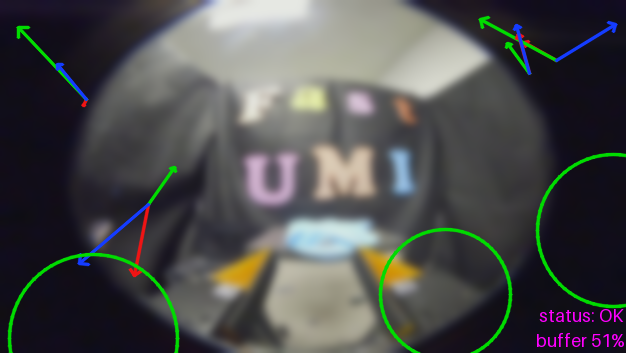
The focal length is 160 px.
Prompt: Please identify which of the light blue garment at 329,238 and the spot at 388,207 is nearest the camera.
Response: The light blue garment at 329,238

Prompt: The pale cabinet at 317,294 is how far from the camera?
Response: 0.281m

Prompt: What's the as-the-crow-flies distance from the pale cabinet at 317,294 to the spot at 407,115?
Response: 1.199m

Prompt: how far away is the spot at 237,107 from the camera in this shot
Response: 0.817m

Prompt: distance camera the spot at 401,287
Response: 0.062m

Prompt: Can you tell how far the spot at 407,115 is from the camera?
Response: 0.884m

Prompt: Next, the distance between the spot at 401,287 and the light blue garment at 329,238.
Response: 0.282m

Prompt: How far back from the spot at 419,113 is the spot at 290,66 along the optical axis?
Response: 0.396m

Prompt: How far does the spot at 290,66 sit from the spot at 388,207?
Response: 1.814m

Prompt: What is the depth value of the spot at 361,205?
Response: 0.782m

